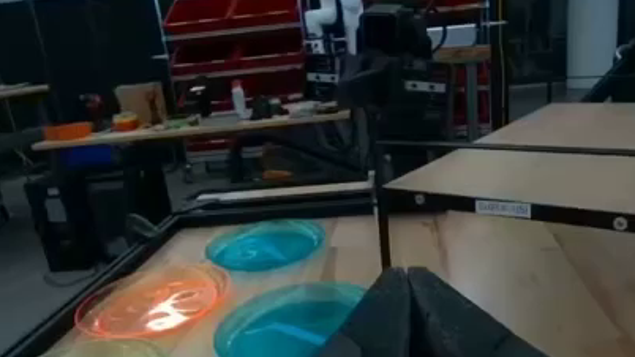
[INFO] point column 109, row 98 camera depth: 145.3 in
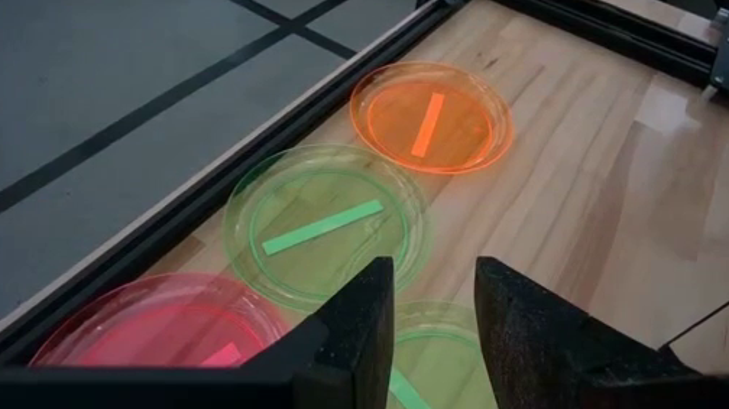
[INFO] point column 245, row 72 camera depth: 70.8 in
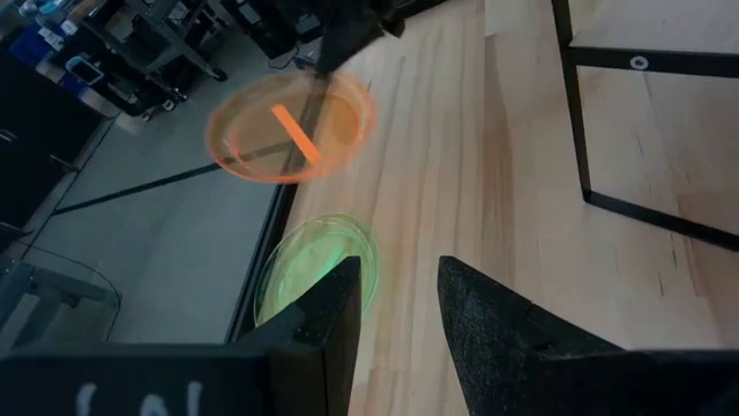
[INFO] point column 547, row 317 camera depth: 2.7 in
